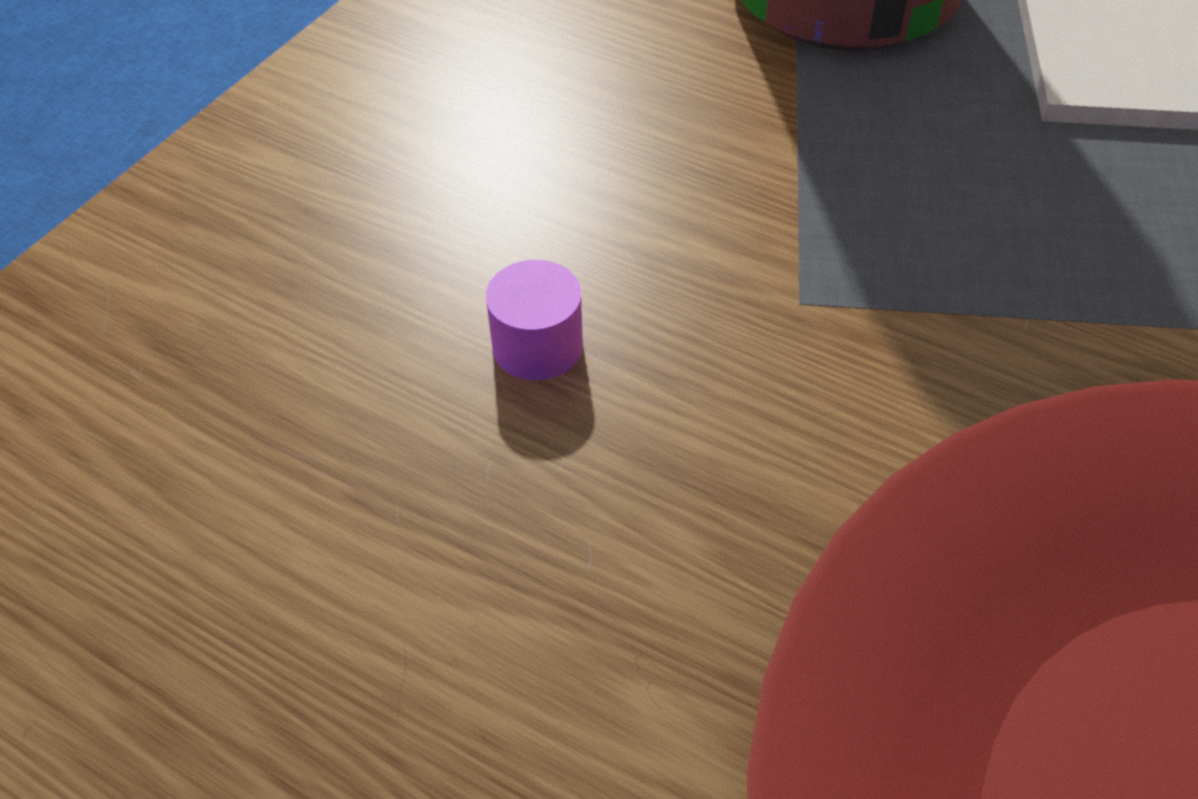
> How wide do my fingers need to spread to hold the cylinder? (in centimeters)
2.4
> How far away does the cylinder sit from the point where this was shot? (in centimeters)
29.4
